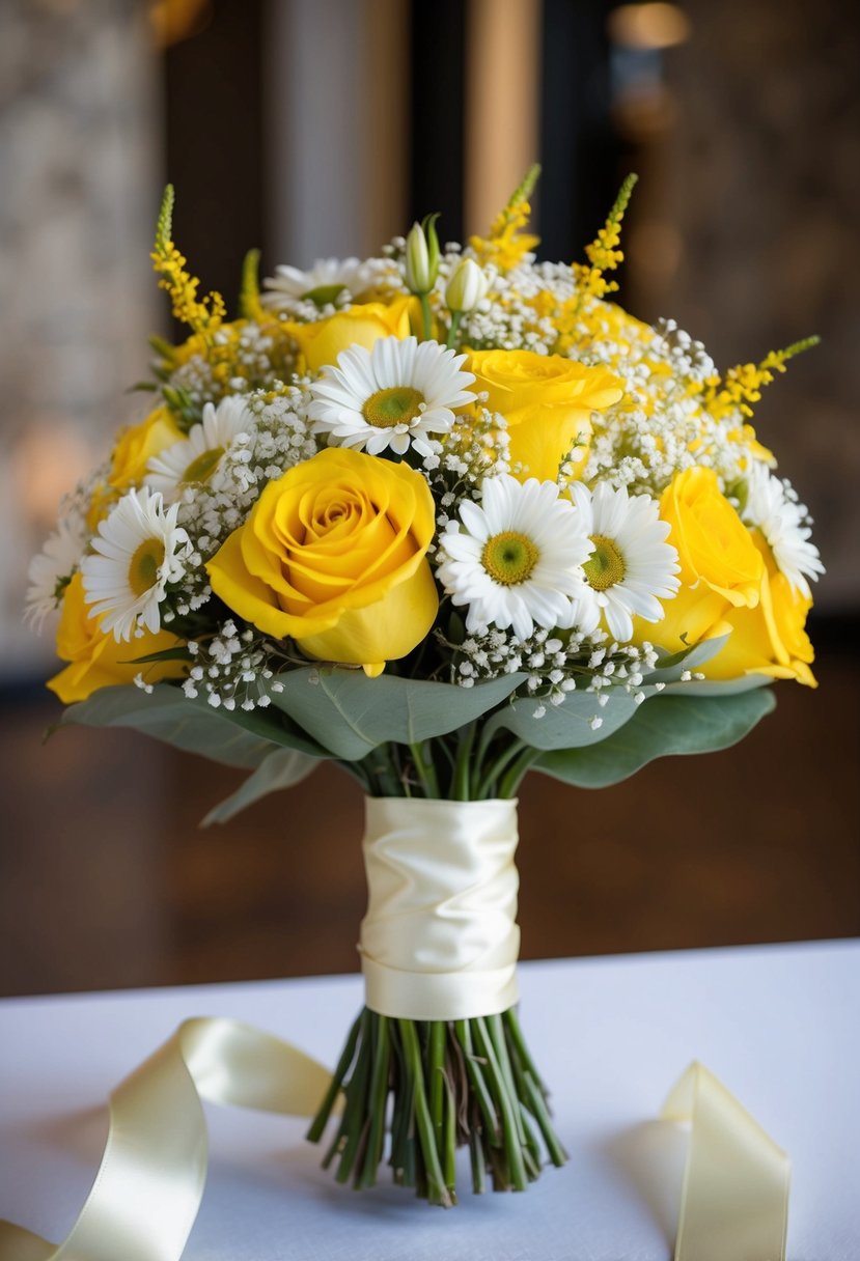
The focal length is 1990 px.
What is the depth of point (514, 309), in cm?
71.9
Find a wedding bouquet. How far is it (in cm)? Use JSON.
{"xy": [431, 608], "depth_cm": 62.8}
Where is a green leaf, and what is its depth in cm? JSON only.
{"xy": [380, 707], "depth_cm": 63.9}
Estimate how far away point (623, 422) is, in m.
0.673
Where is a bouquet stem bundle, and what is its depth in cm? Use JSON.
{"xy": [439, 1107], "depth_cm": 69.7}
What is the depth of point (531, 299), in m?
0.725
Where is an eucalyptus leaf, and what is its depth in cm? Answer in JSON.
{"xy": [192, 724], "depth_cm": 70.5}
